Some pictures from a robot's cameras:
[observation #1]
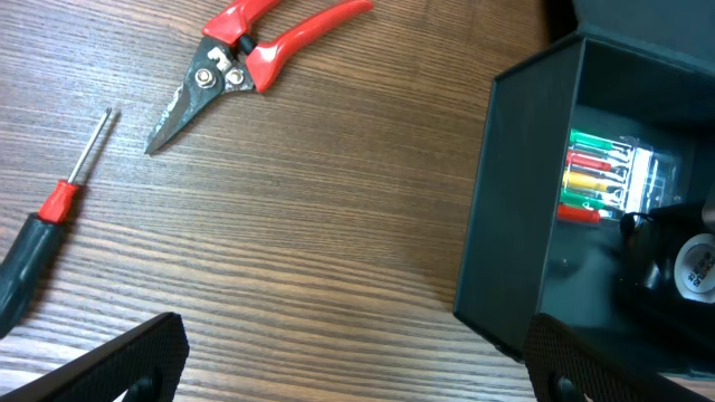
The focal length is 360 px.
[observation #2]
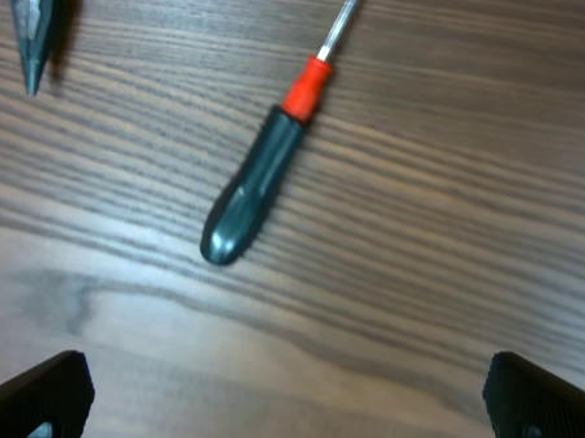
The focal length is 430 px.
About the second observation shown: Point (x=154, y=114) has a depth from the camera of 18.6 cm.
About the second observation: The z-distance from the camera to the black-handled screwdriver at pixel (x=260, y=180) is 17.6 cm.
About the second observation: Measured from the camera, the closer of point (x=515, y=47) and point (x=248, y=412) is point (x=515, y=47).
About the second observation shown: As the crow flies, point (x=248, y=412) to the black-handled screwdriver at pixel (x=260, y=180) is 14.3 cm.
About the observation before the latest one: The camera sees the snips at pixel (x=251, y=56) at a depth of 22.2 cm.
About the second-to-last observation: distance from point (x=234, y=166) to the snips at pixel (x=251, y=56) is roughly 7.0 cm
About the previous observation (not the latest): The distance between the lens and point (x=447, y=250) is 26.7 cm.
